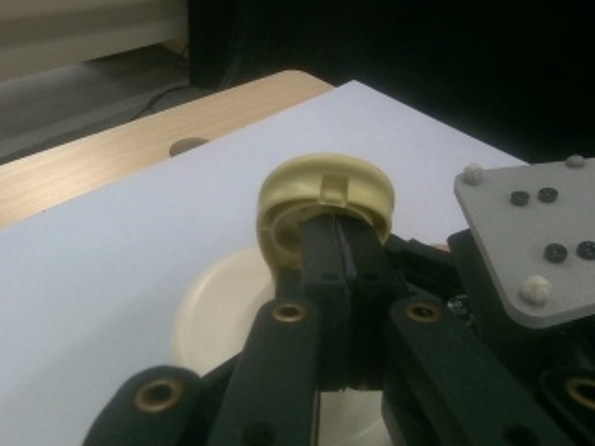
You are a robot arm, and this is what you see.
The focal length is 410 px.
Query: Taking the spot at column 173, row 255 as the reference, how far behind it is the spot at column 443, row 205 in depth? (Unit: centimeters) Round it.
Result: 8 cm
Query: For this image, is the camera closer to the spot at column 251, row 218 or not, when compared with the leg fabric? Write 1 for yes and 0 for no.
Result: no leg fabric visible
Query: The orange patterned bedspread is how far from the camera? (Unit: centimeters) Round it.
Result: not visible
